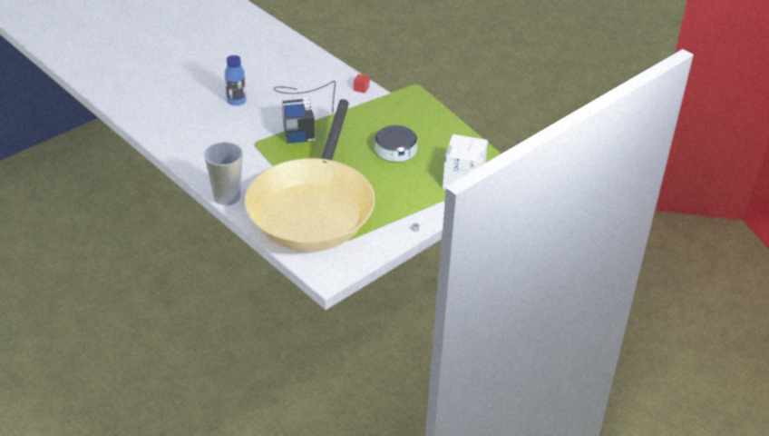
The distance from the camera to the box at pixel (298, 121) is 2.21m.
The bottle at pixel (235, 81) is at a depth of 2.30m.
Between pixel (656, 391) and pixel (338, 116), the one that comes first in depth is pixel (338, 116).
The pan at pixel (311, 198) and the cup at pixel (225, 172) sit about 0.18m from each other.
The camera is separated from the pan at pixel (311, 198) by 2.11m.
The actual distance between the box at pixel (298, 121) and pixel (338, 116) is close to 0.08m.
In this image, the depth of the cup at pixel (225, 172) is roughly 2.03m.
